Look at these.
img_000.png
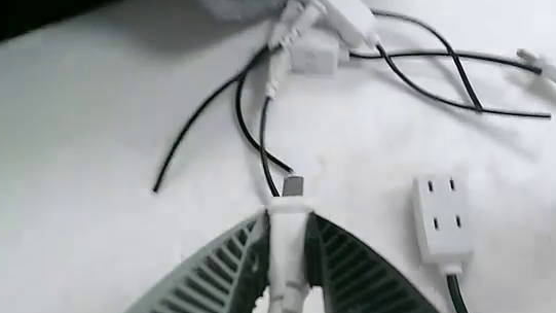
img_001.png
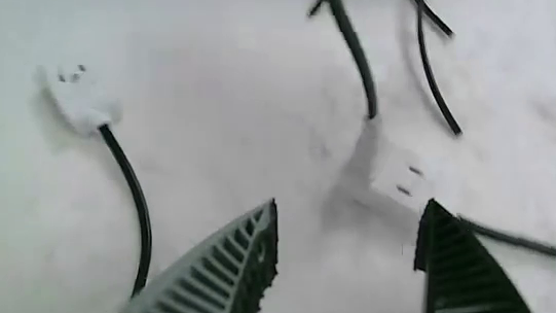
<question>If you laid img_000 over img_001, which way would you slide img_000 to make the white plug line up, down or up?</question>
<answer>up</answer>
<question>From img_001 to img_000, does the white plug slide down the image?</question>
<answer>yes</answer>
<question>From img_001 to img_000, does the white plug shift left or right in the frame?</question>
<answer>right</answer>
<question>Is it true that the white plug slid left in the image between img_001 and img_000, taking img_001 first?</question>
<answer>no</answer>
